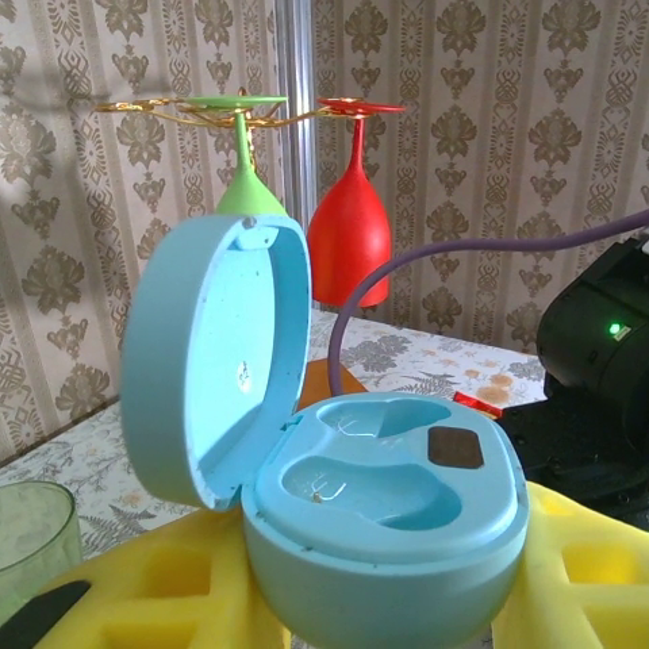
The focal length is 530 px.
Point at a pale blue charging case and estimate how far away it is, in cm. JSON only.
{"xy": [383, 546], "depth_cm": 5.7}
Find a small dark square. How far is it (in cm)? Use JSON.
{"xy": [452, 446], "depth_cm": 8.1}
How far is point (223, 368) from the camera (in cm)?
8.1
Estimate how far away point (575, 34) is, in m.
0.64
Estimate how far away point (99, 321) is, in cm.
60.5
